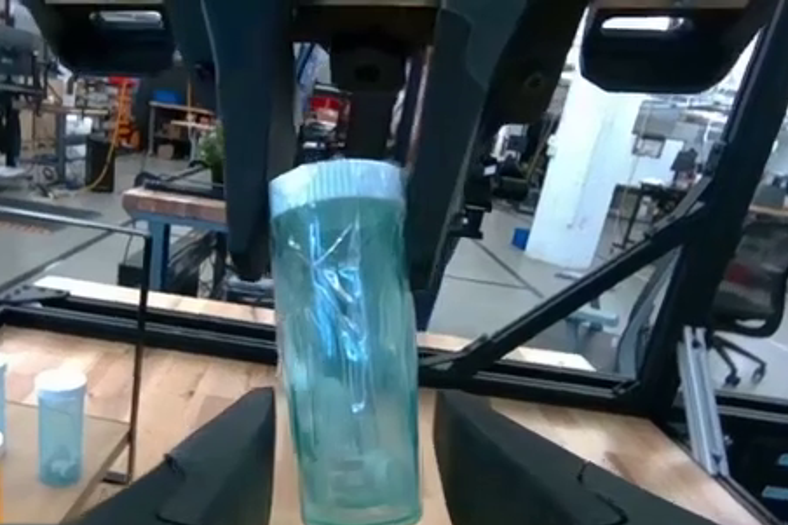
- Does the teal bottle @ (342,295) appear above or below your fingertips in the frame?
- The teal bottle @ (342,295) appears above the fingertips in the frame.
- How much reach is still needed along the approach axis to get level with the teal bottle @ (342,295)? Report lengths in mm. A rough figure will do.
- In the gripper's forward direction, the gap from the tips to the teal bottle @ (342,295) measures 7mm.
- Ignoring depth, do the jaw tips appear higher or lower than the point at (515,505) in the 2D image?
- The jaw tips are higher in the 2D image.
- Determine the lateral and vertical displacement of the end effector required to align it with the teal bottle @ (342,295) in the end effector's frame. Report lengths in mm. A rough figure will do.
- The alignment correction needed for the teal bottle @ (342,295) in the tool frame is 5mm left and 22mm up.
